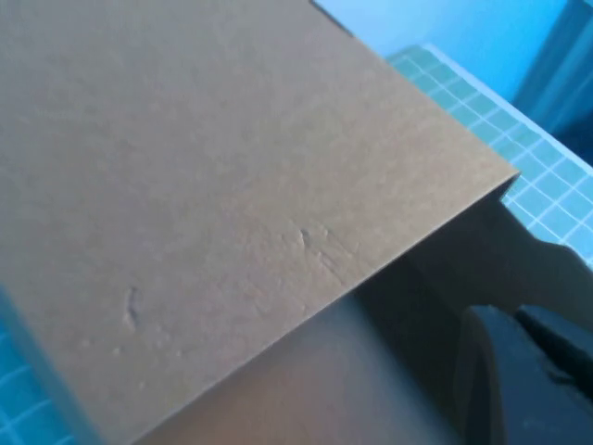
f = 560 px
Q: Tell me how far into the scene the spot at pixel (528, 48) sits, measured from the camera. Answer in cm.
A: 90.9 cm, roughly.
Q: Tell me how far into the scene the spot at pixel (37, 390) sits, measured from the camera. Answer in cm.
A: 49.2 cm, roughly.
Q: Tell me how far into the scene the spot at pixel (544, 332) sits, measured from the camera. Answer in cm.
A: 10.0 cm, roughly.
Q: Tell me how far into the scene the spot at pixel (588, 248) sits, measured from the camera. Answer in cm.
A: 66.7 cm, roughly.
Q: Tell me how far into the scene the spot at pixel (549, 31) sits, measured from the camera. Answer in cm.
A: 90.6 cm, roughly.
Q: Tell me how far into the scene the spot at pixel (539, 68) sits, measured from the camera. Answer in cm.
A: 95.4 cm, roughly.
Q: Guess how far the spot at pixel (466, 35) is from the lens. Answer in cm.
A: Depth: 81.6 cm.
Q: Q: distance between the spot at pixel (539, 68) and the spot at pixel (528, 48)? Answer in cm.
A: The distance is about 6.2 cm.
